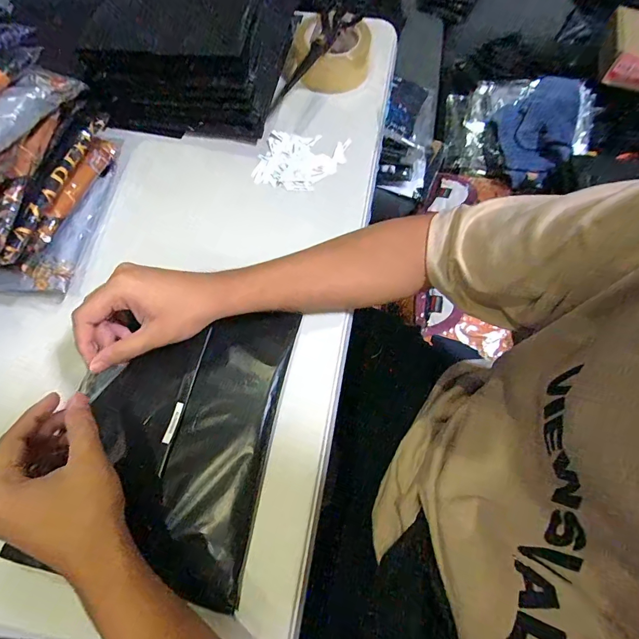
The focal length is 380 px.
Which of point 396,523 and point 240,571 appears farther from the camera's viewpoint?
point 396,523

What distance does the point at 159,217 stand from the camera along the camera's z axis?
522mm

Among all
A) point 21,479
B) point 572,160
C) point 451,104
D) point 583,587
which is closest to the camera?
point 583,587

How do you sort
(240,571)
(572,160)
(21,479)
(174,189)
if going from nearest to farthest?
1. (21,479)
2. (240,571)
3. (174,189)
4. (572,160)

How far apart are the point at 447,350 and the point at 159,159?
0.535 meters

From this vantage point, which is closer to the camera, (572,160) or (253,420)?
(253,420)

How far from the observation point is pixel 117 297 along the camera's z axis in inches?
12.85

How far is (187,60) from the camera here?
462 mm

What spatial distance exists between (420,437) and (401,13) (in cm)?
123.9

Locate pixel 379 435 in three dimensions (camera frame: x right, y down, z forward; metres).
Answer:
(0.096, 0.186, 0.606)

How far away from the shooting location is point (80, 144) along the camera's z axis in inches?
18.69

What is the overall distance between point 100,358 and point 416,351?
1.577 feet

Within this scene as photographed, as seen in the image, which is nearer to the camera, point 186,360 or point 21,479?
point 21,479

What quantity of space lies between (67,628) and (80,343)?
0.247 m

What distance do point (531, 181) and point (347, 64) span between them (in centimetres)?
54.8

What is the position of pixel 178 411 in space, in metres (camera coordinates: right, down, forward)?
(-0.140, 0.091, 0.373)

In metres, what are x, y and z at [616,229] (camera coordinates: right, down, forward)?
(0.210, -0.063, 0.269)

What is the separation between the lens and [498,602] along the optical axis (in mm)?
271

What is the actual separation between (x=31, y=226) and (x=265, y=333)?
0.295 meters

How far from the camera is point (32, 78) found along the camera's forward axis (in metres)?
0.404

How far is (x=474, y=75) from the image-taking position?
47.59 inches

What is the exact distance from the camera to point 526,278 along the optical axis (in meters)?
0.335

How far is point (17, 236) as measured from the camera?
1.361ft
